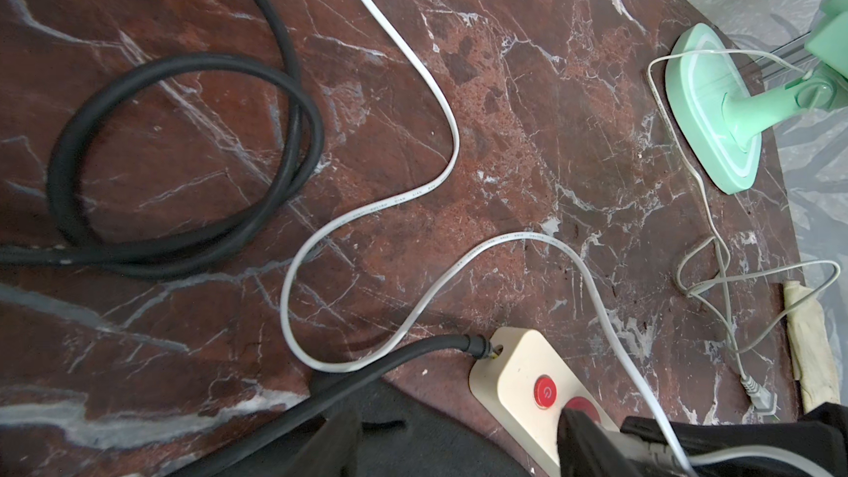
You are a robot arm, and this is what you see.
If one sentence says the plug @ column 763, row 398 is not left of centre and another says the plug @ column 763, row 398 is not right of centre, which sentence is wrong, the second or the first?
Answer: the second
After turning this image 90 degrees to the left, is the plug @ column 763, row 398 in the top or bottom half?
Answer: top
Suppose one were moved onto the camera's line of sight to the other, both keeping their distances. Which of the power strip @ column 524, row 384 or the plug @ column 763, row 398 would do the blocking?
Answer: the power strip
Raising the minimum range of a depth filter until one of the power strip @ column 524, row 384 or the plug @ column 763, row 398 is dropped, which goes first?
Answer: the power strip
